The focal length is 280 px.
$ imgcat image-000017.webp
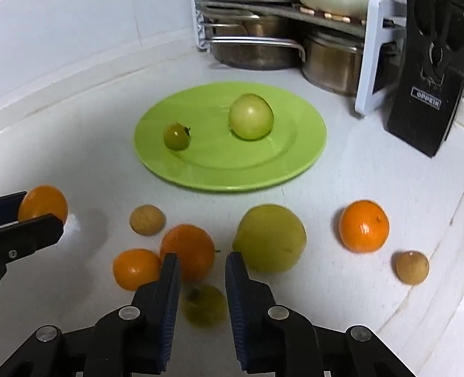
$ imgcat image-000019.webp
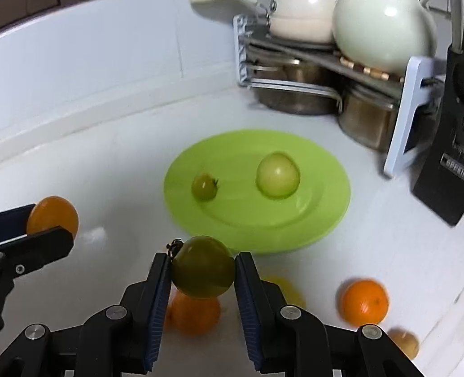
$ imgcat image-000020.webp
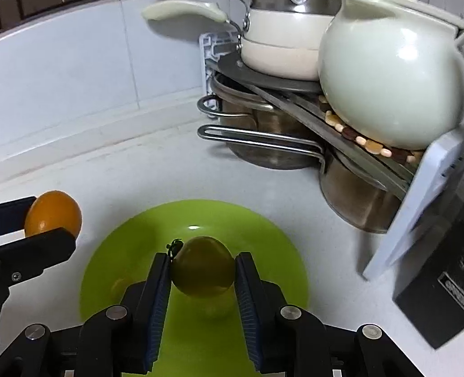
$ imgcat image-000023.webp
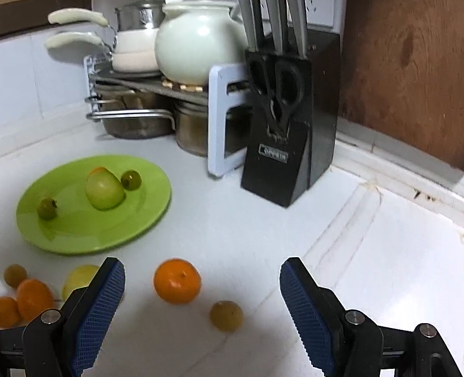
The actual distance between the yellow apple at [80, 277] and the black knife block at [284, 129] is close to 27 centimetres.
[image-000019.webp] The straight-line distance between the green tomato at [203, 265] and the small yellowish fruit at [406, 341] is 18 centimetres.
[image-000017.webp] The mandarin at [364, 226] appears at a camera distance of 19 centimetres.
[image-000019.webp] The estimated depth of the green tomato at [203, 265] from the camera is 11 centimetres.
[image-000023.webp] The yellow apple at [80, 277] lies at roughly 19 centimetres from the camera.
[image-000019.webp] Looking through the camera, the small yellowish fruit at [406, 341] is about 16 centimetres away.
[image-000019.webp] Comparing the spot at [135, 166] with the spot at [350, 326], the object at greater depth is the spot at [135, 166].
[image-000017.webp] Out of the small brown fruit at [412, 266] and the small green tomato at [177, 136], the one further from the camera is the small green tomato.
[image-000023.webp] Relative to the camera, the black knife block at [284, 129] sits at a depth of 33 centimetres.
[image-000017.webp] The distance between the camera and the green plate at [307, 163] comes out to 25 centimetres.
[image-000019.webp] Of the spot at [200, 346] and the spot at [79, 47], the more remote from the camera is the spot at [79, 47].
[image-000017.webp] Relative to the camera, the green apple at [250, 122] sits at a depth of 28 centimetres.
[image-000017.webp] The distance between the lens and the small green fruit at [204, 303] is 16 centimetres.
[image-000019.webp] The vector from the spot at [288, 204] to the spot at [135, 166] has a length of 22 centimetres.
